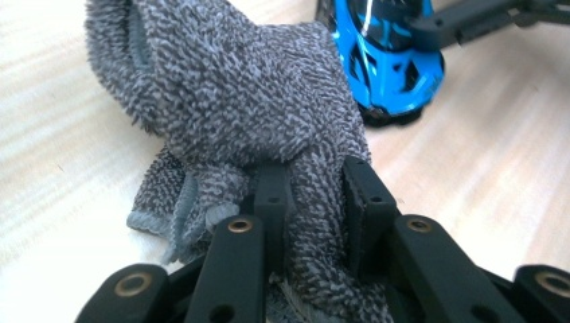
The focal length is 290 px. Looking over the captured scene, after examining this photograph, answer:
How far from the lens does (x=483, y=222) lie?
15.5cm

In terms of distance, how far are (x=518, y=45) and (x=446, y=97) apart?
10.0 cm

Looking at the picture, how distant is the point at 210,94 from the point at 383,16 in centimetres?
11.4

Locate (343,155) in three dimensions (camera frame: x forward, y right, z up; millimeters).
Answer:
(91, 18, 2)

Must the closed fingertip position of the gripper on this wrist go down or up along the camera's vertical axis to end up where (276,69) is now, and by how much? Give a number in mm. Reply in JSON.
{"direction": "up", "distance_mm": 34}

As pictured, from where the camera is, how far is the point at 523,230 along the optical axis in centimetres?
15.9

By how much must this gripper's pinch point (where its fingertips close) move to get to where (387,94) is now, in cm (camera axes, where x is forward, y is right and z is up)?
(2.8, 4.0, 4.0)

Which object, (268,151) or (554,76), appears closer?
(268,151)

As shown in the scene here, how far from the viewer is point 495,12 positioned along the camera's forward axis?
4.86 inches

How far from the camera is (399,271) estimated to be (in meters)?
0.067

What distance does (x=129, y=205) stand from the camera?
0.114m

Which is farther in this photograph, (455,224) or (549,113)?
(549,113)

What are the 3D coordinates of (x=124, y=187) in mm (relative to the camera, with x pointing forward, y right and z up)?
(116, -64, -10)

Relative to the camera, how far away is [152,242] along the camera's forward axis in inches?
4.25

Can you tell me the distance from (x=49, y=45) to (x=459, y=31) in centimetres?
18.3

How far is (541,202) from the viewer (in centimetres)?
17.0

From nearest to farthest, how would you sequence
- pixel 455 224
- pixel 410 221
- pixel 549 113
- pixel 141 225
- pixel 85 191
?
pixel 410 221 → pixel 141 225 → pixel 85 191 → pixel 455 224 → pixel 549 113

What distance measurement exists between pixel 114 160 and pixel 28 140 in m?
0.032

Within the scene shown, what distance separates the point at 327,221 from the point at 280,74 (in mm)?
44

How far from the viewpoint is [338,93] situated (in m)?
0.097

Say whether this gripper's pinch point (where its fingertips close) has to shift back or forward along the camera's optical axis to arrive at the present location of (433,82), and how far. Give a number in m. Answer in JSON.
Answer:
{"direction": "forward", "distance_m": 0.033}

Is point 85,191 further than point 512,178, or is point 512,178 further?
point 512,178

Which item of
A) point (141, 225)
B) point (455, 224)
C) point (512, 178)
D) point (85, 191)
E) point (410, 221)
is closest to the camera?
point (410, 221)

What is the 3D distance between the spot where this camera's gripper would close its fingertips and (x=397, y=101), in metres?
0.065

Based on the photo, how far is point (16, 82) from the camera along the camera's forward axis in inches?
4.69

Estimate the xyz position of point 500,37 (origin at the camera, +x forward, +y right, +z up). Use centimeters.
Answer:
(21.9, 16.3, 9.5)

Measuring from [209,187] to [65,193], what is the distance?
67 millimetres
